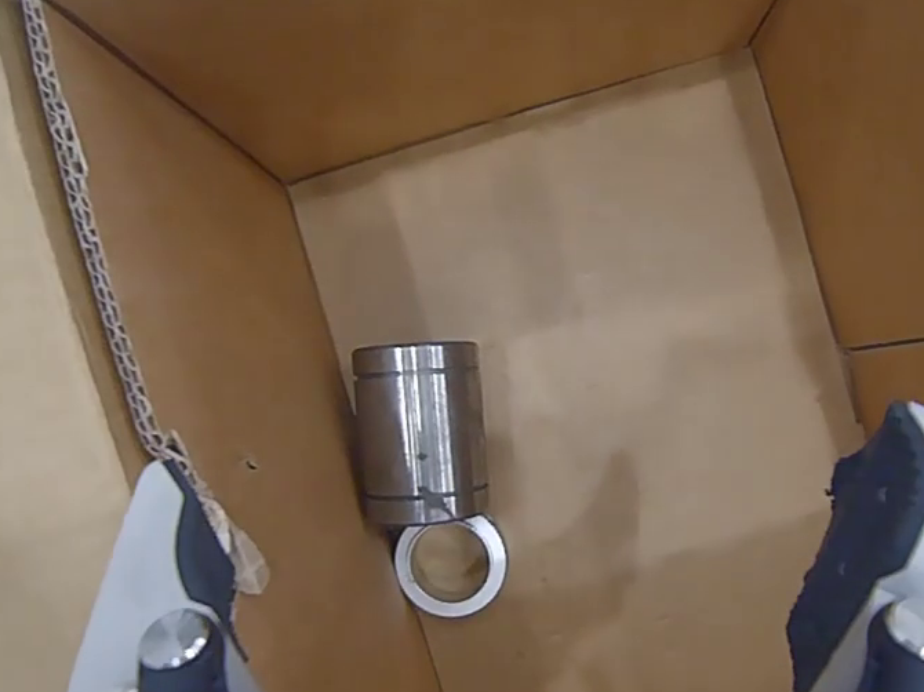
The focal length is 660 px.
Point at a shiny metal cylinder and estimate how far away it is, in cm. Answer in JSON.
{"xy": [419, 404], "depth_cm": 25.2}
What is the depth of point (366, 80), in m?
0.227
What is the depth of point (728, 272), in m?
0.293
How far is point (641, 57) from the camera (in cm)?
26.8
